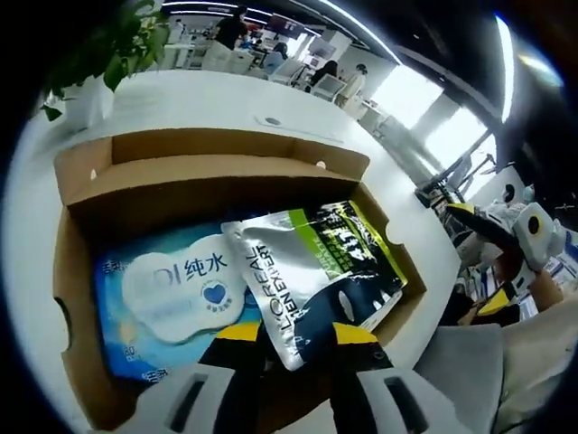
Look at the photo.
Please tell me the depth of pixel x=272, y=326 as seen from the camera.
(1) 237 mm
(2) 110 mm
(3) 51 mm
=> (2) 110 mm
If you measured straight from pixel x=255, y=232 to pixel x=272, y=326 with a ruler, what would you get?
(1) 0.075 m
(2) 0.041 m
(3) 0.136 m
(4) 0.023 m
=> (1) 0.075 m
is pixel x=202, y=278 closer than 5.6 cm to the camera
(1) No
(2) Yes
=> (1) No
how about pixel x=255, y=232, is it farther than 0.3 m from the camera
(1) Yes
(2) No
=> (2) No
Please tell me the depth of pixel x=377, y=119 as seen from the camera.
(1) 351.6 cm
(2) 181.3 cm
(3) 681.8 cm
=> (1) 351.6 cm
